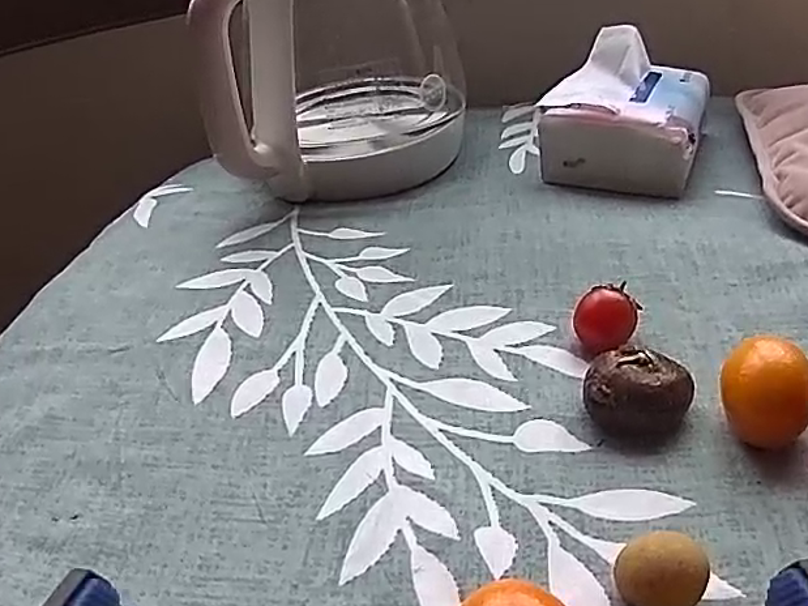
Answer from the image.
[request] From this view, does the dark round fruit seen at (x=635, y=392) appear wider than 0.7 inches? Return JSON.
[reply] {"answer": true}
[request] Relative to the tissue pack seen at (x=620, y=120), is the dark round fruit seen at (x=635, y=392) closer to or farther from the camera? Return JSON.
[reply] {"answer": "closer"}
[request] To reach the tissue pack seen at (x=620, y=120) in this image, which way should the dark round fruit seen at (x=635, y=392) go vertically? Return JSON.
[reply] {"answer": "up"}
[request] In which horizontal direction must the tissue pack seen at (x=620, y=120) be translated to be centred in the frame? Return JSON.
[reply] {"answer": "left"}
